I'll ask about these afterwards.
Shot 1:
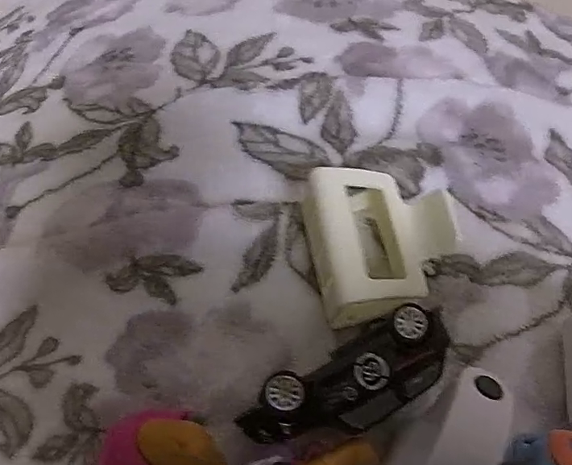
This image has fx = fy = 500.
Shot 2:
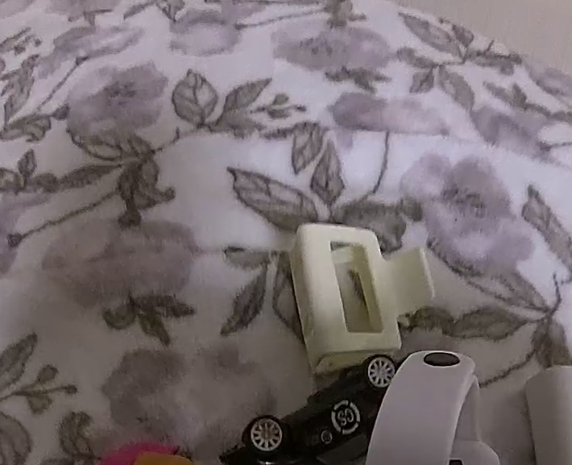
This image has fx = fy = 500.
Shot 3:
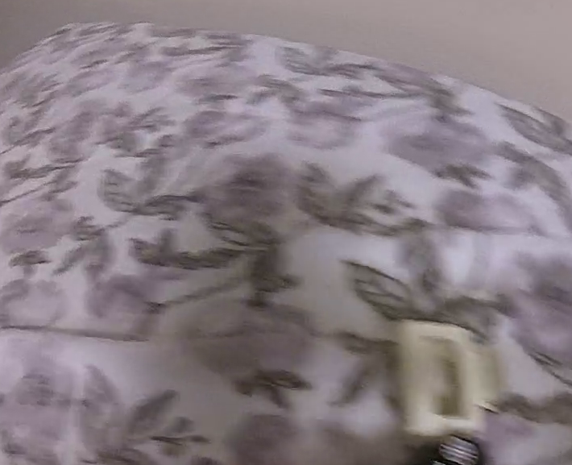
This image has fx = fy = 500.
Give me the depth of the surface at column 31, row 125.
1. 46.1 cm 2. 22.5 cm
1.
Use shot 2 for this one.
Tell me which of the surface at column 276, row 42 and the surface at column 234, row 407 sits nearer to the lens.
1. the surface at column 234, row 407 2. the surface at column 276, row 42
1.
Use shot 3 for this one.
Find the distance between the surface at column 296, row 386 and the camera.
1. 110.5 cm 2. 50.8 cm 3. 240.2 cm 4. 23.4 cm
4.
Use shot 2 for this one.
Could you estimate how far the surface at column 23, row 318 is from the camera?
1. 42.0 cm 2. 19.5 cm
2.
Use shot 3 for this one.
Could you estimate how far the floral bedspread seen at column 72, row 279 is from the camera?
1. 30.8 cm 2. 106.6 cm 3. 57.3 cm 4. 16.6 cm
1.
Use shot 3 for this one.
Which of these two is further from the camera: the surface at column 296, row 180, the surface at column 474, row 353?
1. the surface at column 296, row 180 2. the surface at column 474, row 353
1.
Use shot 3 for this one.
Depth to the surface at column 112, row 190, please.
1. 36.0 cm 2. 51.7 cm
1.
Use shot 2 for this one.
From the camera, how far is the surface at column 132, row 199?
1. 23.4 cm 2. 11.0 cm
1.
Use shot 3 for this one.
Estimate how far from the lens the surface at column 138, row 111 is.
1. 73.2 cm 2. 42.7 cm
2.
